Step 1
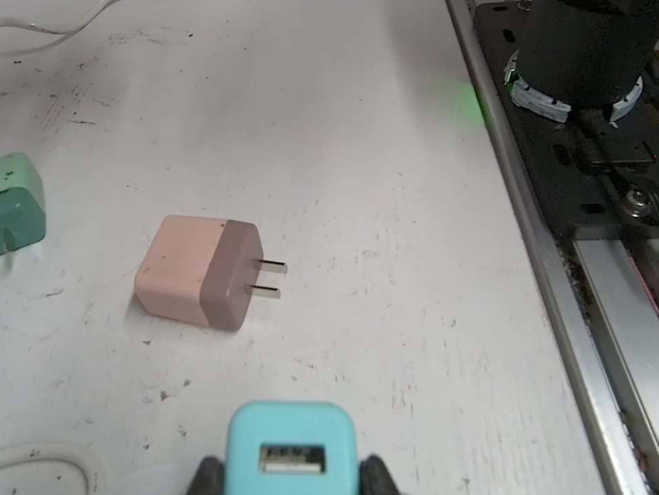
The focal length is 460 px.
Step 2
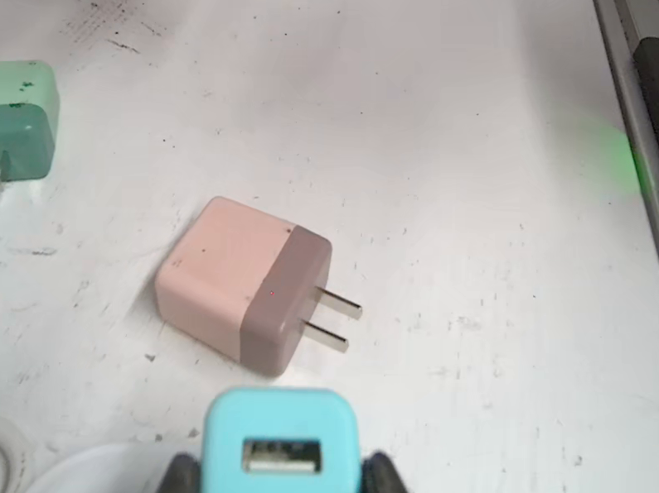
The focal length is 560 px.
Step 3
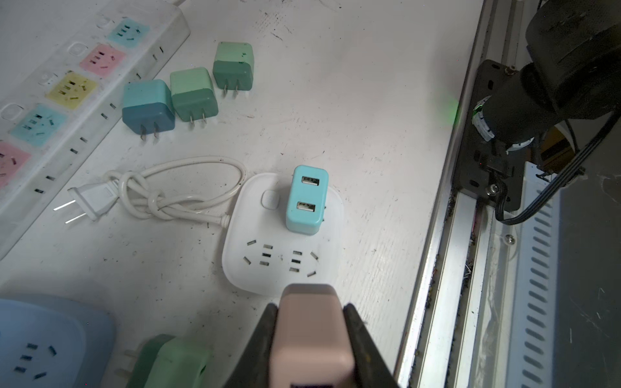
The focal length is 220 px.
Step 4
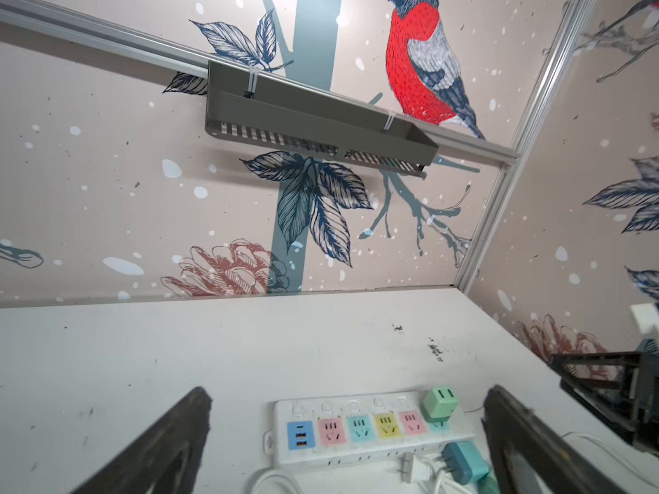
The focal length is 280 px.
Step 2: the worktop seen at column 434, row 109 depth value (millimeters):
278
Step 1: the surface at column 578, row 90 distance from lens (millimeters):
250
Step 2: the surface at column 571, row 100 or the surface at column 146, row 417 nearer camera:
surface at column 146, row 417
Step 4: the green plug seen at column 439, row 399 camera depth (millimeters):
399
